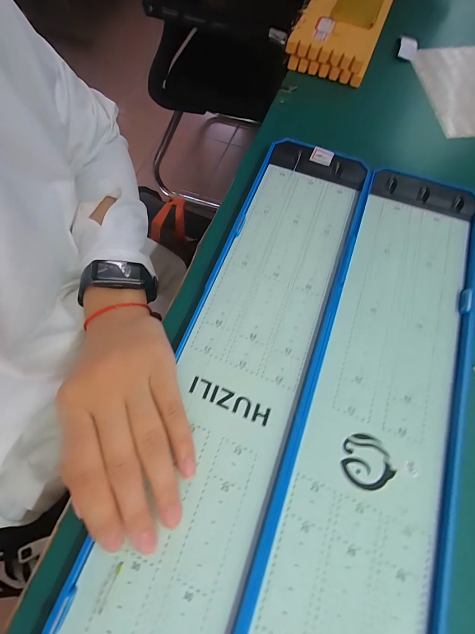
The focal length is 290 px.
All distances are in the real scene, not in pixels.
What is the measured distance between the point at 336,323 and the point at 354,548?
0.124 m

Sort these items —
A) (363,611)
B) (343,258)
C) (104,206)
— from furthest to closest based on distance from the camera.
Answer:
(104,206)
(343,258)
(363,611)

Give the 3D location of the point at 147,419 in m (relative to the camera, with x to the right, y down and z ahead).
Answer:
(-0.049, 0.054, 0.164)

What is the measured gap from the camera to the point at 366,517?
0.603 feet

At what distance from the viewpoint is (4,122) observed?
0.163m

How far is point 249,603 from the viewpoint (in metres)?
0.167

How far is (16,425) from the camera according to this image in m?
0.227

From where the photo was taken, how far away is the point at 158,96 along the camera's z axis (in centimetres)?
80.1

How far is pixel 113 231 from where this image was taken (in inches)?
9.88

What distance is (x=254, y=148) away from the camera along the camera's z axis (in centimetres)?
25.1

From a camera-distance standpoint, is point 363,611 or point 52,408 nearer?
point 363,611

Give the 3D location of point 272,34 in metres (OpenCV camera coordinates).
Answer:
(0.067, -0.542, 0.508)

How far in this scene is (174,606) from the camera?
167 mm

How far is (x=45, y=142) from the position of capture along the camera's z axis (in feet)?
0.637

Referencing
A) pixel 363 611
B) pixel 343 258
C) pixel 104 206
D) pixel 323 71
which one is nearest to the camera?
pixel 363 611

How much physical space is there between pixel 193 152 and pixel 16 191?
4.755 ft

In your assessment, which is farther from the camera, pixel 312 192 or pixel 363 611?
pixel 312 192

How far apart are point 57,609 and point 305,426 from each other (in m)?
0.157

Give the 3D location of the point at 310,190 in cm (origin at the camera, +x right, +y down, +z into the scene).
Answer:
(6.2, -11.0, 24.5)

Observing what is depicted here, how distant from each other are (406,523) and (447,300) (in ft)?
0.468

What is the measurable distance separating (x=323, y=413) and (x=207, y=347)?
0.084 meters

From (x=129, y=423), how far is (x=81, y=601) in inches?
3.64

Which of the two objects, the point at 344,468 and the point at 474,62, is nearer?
the point at 344,468
